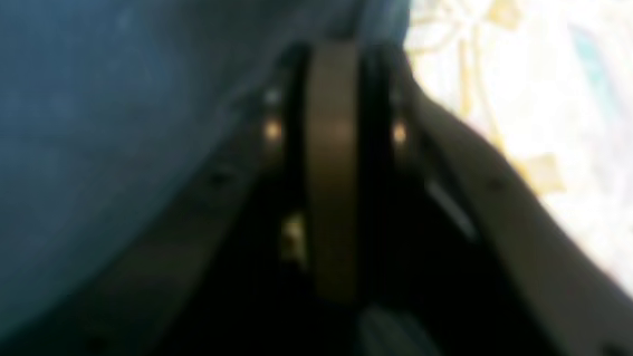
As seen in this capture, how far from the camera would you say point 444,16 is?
0.117 m

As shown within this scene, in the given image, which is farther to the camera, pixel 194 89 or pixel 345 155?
pixel 194 89

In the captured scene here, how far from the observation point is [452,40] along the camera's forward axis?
11.7cm

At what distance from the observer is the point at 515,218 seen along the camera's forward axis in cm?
7.5

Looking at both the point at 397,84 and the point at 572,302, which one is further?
the point at 397,84

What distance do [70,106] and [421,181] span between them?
74mm

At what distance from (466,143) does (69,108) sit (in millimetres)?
79

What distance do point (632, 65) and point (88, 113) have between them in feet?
0.343

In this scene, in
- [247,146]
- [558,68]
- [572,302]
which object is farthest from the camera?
[558,68]

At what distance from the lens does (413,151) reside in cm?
8.9

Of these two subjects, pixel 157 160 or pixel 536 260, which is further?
pixel 157 160

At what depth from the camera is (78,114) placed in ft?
0.401

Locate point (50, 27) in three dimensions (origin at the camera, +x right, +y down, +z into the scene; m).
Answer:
(-0.053, -0.031, 0.125)

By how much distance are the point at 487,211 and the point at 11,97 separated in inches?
3.83

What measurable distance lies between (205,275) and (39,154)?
6.9 centimetres

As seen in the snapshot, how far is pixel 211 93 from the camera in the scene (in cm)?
11.8

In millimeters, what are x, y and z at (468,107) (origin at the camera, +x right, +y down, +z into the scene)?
(29, -13, 114)

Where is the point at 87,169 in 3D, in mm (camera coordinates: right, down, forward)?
(-44, -2, 121)

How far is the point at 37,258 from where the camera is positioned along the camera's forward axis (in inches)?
4.70

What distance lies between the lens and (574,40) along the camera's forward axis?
112mm

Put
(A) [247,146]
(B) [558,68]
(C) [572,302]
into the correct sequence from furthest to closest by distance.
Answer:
(B) [558,68], (A) [247,146], (C) [572,302]

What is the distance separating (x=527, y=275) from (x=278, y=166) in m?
0.040

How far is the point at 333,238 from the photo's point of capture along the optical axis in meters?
0.098
